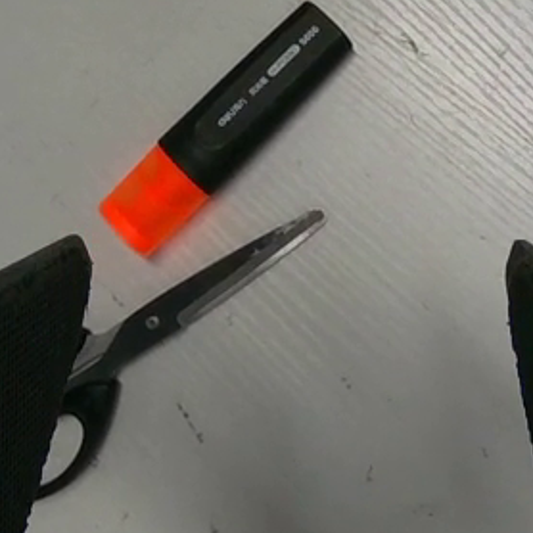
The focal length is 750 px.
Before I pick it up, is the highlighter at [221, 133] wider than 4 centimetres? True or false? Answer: False
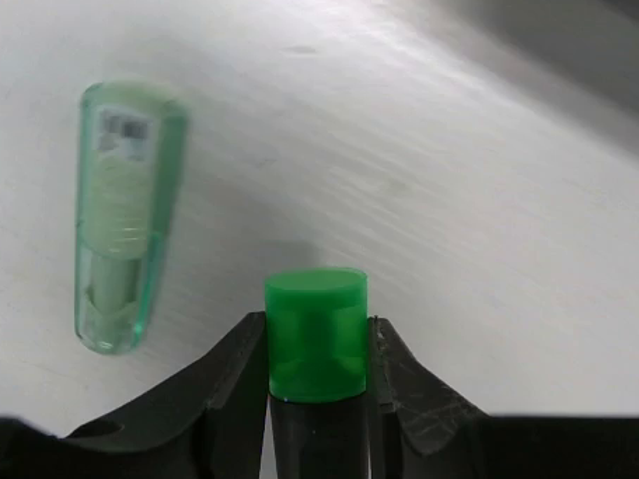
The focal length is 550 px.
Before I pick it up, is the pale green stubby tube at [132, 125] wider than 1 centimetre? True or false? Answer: True
